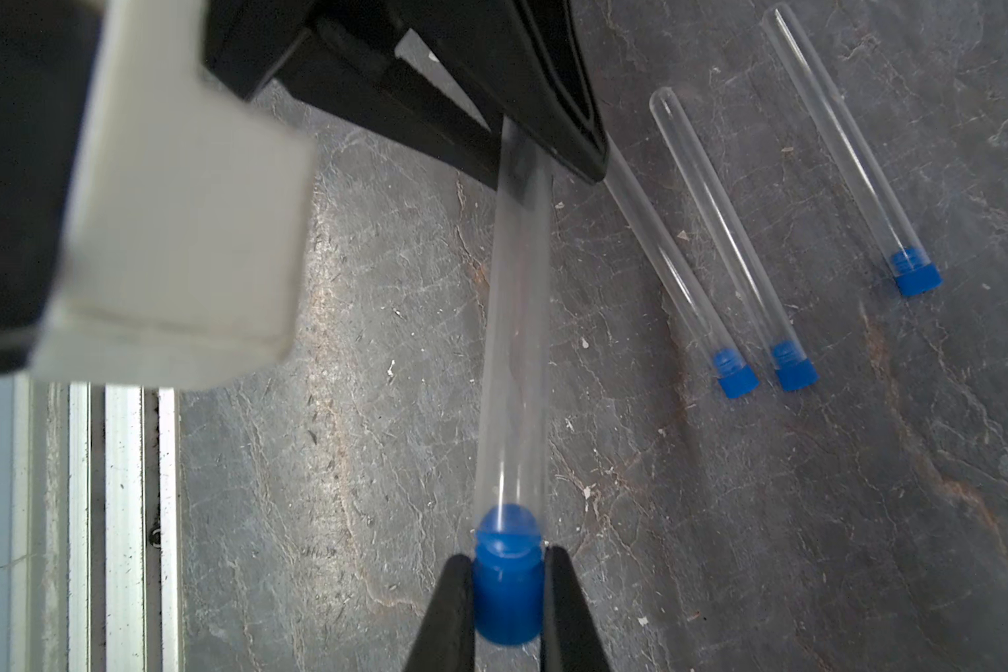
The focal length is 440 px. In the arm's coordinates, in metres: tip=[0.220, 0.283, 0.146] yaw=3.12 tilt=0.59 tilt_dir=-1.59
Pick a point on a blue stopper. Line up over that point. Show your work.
Blue stopper: pixel (796, 372)
Going straight down, the gripper lands at: (500, 591)
Offset right in the image ≈ 0.146 m
Offset up in the image ≈ 0.051 m
Image right, in the arm's axes = (cos(yaw), sin(yaw)) = (cos(3.12), sin(3.12)) = (-1.000, 0.022)
Image up, in the arm's axes = (-sin(yaw), cos(yaw)) = (-0.022, -1.000)
Move = offset right · image right + offset up · image up = 0.146 · (-1.000, 0.022) + 0.051 · (-0.022, -1.000) = (-0.147, -0.048) m
Goal = tip + move = (0.220, 0.283) + (-0.147, -0.048) = (0.073, 0.235) m
Length of the move = √((-0.147)² + (-0.048)²) = 0.155 m
Lined up before moving (within 0.02 m)? 0.155 ≥ 0.02, so no
